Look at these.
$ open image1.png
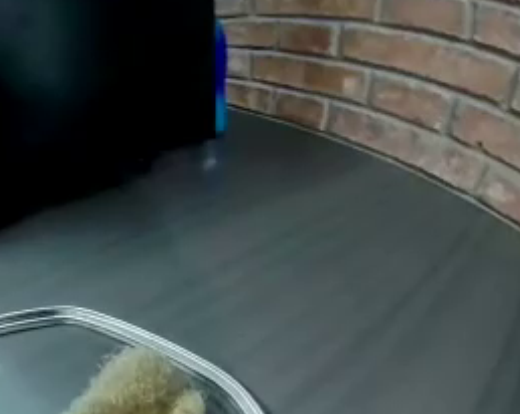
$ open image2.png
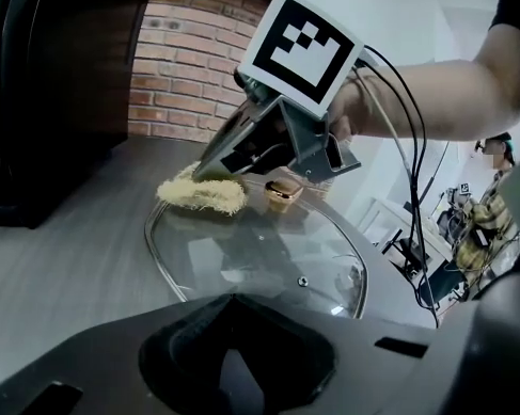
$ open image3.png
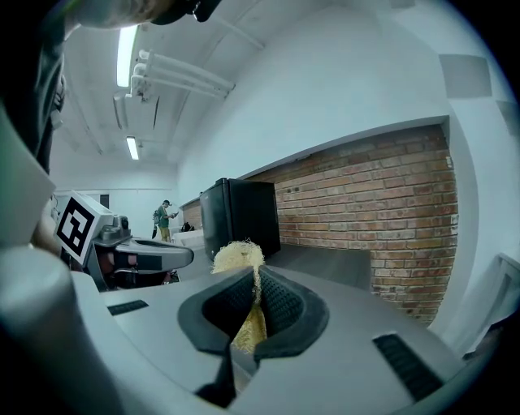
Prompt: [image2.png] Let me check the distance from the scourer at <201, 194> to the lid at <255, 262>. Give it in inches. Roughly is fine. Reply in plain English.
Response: A string stretched from the scourer at <201, 194> to the lid at <255, 262> would measure 4 inches.

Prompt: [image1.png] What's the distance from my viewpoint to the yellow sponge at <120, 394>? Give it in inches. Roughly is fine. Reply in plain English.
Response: As far as I can tell, the yellow sponge at <120, 394> is 4 inches from the camera.

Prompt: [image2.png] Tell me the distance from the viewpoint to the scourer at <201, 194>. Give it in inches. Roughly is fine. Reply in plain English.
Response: In camera coordinates, the scourer at <201, 194> has a depth of 6 inches.

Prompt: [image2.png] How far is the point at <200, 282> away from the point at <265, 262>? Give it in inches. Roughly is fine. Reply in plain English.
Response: Measured point to point, the point at <200, 282> and the point at <265, 262> are 3 inches apart.

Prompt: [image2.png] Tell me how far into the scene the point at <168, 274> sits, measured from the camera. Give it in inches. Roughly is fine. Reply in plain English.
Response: The distance between the lens and the point at <168, 274> is 5 inches.

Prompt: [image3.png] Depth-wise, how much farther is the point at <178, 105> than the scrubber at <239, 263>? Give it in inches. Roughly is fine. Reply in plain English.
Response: Along the viewing axis, the point at <178, 105> lies beyond the scrubber at <239, 263> by 60 inches.

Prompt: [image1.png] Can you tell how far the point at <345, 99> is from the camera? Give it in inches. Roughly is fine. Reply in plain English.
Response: The estimated depth of the point at <345, 99> from the camera is 19 inches.

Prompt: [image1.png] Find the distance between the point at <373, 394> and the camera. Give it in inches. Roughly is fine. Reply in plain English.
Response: The point at <373, 394> is at a depth of 6 inches.

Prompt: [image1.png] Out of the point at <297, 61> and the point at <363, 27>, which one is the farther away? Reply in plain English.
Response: Between the point at <297, 61> and the point at <363, 27>, the greater distance from the camera belongs to the point at <297, 61>.

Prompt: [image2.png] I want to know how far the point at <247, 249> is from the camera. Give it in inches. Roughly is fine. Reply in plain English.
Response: Relative to the camera, the point at <247, 249> sits at a depth of 7 inches.

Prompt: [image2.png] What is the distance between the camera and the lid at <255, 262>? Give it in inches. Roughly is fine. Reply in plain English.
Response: The lid at <255, 262> sits 7 inches from the camera.

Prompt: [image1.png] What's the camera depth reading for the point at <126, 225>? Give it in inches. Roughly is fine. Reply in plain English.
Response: Measured from the camera, the point at <126, 225> is 11 inches away.

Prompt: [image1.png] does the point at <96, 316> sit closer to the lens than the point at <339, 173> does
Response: yes

